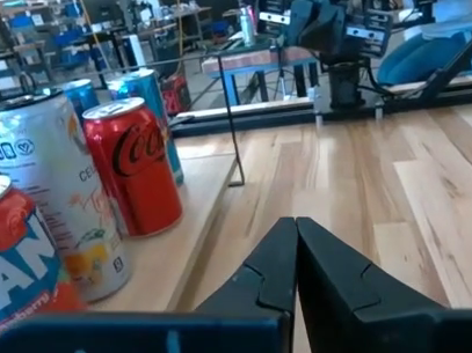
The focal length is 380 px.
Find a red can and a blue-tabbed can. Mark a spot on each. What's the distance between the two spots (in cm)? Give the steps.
Red can: pixel (122, 126), depth ~ 31.3 cm
Blue-tabbed can: pixel (78, 89), depth ~ 40.5 cm
Difference in the image plane ~ 9.7 cm
Depth difference = 40.5 - 31.3 = 9.2 cm
Total distance = sqrt(difference in the image plane**2 + depth difference**2) = sqrt(9.7**2 + 9.2**2) = 13.4 cm
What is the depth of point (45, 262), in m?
0.204
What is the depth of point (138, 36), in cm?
411.0
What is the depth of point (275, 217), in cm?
43.9
